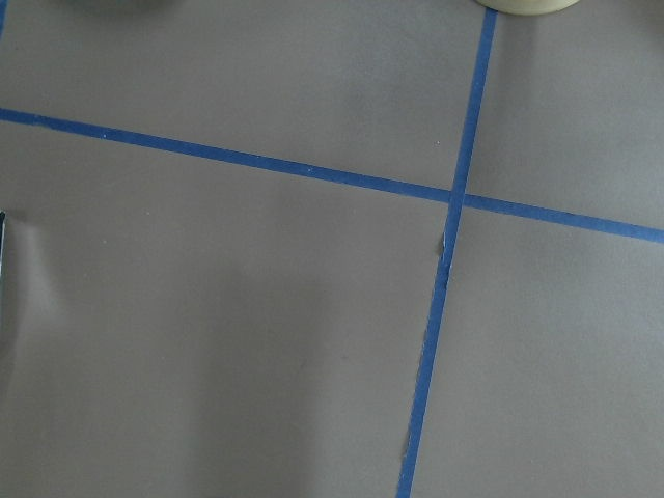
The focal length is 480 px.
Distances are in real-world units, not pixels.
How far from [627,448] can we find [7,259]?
1.646 ft

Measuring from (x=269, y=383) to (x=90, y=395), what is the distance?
140mm

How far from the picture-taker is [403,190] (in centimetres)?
37.6

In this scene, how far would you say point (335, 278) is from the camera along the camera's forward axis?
0.37 m

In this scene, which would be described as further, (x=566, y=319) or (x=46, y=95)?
(x=46, y=95)

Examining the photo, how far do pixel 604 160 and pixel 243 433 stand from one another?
350 mm

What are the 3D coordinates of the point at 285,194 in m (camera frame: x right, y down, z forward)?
(-0.038, -0.042, 0.379)

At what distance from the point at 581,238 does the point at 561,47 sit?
0.499 ft

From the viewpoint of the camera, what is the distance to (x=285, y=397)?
36.8 cm

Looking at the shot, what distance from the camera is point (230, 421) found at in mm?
368

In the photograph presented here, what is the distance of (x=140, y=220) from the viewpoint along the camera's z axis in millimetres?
381

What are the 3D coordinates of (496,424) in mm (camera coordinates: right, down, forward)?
(123, 134, 362)

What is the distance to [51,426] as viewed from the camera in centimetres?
37.2

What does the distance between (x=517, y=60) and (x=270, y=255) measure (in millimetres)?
249

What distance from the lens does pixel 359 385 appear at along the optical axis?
367 millimetres

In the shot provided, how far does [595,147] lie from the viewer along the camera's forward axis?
373 millimetres

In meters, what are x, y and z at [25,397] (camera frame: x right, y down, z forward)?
(-0.241, 0.118, 0.374)

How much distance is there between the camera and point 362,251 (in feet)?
1.23

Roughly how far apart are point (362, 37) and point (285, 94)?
77mm
